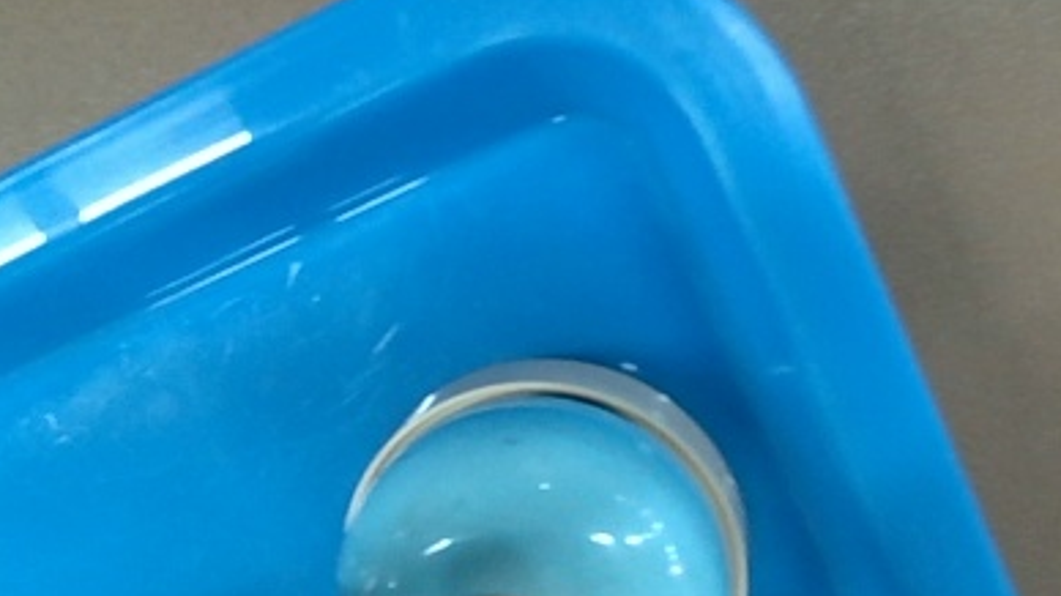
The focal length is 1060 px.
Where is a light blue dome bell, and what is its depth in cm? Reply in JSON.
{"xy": [545, 575], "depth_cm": 13.9}
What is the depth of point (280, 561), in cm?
18.3
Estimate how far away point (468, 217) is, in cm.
16.8
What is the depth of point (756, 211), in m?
0.13
